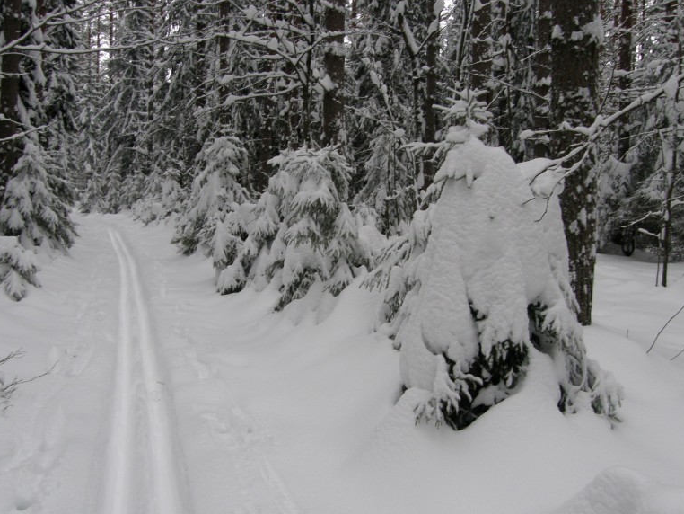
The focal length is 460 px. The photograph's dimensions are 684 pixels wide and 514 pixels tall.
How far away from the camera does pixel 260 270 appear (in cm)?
970

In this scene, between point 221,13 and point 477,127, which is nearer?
point 477,127

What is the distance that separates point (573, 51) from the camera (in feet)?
16.5

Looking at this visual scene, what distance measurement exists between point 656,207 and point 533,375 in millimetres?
11810

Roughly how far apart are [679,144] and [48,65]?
19155 millimetres

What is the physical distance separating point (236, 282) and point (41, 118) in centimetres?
932

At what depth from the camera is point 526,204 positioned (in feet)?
12.8

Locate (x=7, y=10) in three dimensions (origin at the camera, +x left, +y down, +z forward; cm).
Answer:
(768, -566, 1055)

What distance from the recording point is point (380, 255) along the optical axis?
591 centimetres

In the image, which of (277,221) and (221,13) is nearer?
(277,221)

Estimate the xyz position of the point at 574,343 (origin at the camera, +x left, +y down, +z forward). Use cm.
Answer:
(-185, 69, 374)

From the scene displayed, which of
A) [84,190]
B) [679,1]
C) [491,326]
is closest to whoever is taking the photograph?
[491,326]

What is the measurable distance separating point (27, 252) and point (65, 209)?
6481 millimetres

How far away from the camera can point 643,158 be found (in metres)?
14.7

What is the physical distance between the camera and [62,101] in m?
16.1

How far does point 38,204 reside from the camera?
13076 mm

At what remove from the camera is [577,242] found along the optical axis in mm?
5043

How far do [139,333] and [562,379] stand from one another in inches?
261

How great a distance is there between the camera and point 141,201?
29680mm

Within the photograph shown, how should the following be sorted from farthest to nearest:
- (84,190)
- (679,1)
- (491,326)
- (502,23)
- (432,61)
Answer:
1. (84,190)
2. (502,23)
3. (432,61)
4. (679,1)
5. (491,326)

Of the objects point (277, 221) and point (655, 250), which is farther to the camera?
point (655, 250)

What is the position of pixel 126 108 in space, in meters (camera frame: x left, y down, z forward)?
(14.80, -10.18, 31.62)

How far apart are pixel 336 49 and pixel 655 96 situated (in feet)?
21.2
